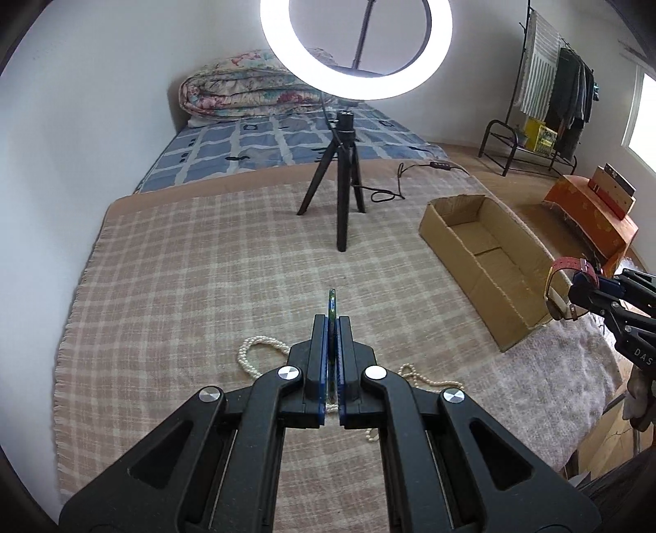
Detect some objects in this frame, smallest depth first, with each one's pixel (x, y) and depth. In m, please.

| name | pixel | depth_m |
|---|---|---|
| black tripod | [342, 142] | 0.326 |
| brown cardboard box | [502, 269] | 0.367 |
| blue bed | [244, 144] | 0.707 |
| floral blanket | [254, 83] | 0.857 |

